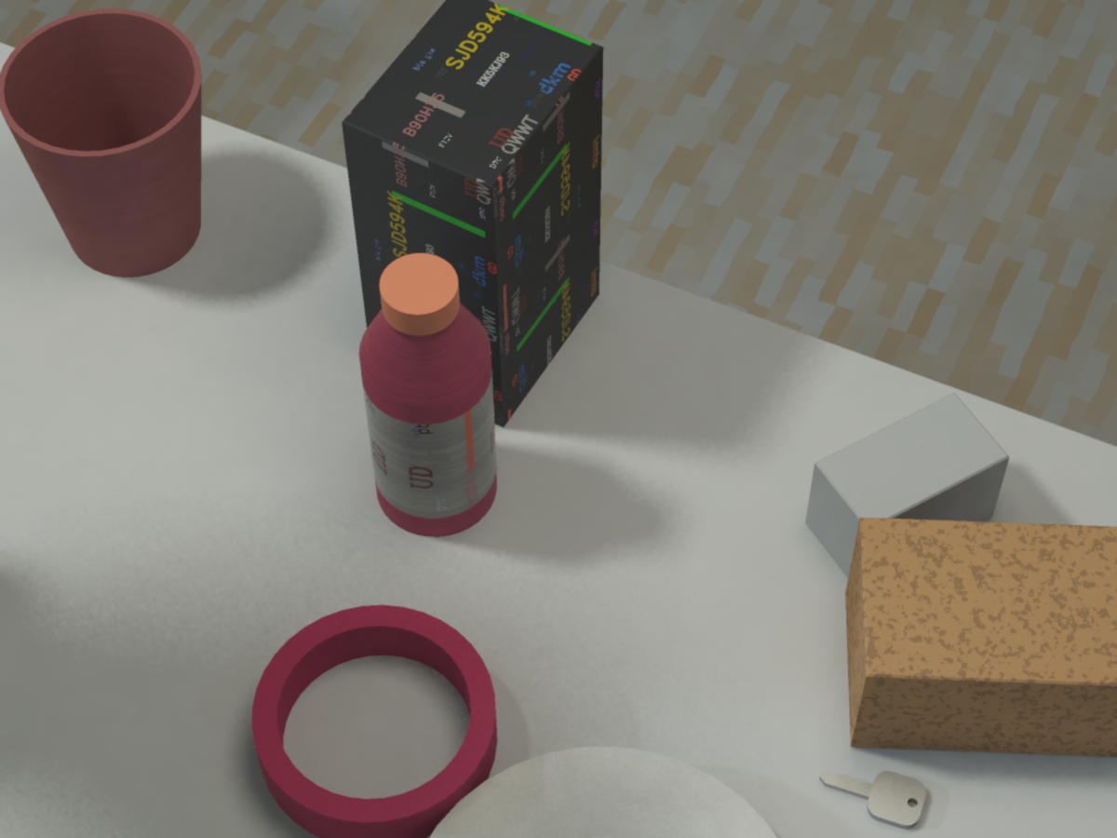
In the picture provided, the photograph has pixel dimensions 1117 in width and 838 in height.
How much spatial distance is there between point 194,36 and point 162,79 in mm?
1476

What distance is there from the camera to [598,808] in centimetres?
86.3

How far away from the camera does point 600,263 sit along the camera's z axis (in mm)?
1033

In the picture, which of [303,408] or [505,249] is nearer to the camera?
[505,249]

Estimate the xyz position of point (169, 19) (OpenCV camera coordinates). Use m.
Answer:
(-0.430, -0.442, 2.463)

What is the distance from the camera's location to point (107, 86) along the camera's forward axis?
40.18 inches

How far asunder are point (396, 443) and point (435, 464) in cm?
1.9

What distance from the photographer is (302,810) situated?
0.85 meters

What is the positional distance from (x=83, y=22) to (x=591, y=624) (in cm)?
35.3

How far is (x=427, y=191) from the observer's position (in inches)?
34.40

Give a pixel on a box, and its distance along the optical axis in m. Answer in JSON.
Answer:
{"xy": [487, 178], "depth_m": 0.851}

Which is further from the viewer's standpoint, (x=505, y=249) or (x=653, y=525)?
(x=653, y=525)

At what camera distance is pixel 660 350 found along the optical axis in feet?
3.29

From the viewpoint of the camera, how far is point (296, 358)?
1.00 meters

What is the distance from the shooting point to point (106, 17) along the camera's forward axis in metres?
0.99

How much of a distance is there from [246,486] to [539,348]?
14.1cm

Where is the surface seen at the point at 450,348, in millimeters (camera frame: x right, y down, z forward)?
(-42, -27, 861)

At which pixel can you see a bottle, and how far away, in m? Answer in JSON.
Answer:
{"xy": [429, 401], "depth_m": 0.868}

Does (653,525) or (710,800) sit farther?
(653,525)
